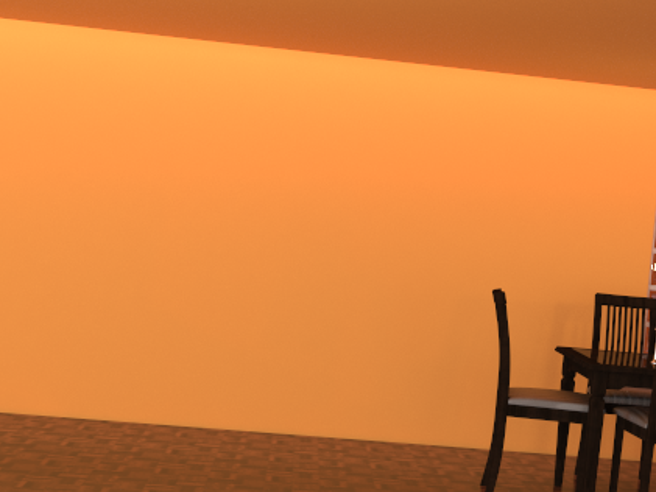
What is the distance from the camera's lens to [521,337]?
6.43 metres

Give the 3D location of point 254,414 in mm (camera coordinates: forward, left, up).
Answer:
(6421, 333, -779)

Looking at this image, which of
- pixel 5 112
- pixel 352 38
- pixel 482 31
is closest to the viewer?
pixel 482 31

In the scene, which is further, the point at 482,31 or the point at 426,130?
the point at 426,130

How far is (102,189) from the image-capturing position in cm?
639

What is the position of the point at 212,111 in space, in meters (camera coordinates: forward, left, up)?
(6.38, 0.52, 0.61)

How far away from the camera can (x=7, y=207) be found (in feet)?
20.9

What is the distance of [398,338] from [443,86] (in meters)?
1.19

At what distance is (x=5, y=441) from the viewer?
18.7ft

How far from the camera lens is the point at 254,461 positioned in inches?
223

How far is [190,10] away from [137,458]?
178 cm

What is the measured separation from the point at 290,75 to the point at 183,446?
5.74 ft

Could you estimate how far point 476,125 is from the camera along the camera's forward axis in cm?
640

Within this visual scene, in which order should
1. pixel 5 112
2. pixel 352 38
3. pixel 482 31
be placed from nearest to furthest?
pixel 482 31
pixel 352 38
pixel 5 112

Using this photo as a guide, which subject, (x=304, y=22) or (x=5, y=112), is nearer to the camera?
(x=304, y=22)

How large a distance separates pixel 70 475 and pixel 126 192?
5.46ft

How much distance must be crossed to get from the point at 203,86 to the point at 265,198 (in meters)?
0.58

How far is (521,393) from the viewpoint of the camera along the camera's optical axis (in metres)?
5.28

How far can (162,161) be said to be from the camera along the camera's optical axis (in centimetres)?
639

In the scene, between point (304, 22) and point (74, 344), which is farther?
point (74, 344)

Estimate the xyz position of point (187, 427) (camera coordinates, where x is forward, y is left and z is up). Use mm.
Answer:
(6399, 634, -829)

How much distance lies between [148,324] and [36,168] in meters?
0.86

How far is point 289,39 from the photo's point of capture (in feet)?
18.4
